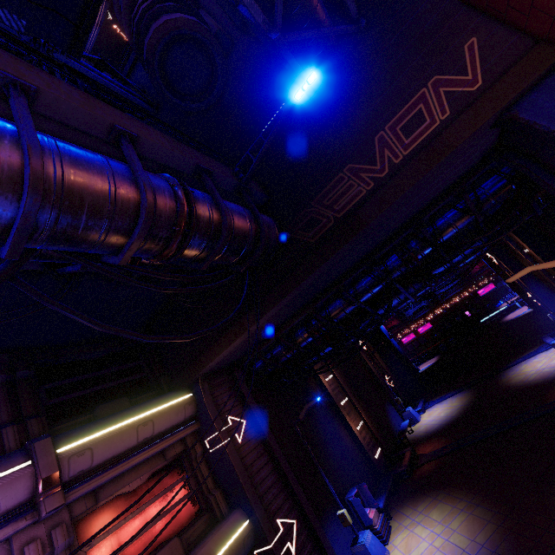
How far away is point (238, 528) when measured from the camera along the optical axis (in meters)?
9.15

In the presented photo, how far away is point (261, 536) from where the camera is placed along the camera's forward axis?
30.5 ft

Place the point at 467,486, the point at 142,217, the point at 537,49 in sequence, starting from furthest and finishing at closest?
the point at 467,486
the point at 537,49
the point at 142,217

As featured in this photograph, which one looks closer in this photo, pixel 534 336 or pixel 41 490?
pixel 41 490

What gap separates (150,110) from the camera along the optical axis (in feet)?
44.9

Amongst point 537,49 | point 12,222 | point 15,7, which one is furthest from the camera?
point 15,7

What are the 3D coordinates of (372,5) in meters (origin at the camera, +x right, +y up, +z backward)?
(2.64, 7.57, -7.72)

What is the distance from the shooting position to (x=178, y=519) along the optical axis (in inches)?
362

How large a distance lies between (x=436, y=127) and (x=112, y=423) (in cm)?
1218

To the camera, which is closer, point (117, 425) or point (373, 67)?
point (373, 67)

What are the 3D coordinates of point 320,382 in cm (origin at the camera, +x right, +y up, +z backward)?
(272, -667, -1758)

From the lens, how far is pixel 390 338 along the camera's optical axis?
3716 cm

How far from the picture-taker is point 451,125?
628 centimetres

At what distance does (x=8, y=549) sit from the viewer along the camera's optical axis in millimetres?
6434

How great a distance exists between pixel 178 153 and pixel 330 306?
8.43 m

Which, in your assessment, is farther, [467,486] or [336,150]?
[467,486]

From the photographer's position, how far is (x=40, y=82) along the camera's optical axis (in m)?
4.13

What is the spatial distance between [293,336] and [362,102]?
938cm

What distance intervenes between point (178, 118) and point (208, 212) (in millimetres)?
9285

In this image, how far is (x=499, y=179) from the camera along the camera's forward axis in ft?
29.5

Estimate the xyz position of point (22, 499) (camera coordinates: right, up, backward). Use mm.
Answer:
(-6023, -5263, -6566)

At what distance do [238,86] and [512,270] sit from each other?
2097 centimetres

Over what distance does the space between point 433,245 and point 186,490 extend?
40.3 feet
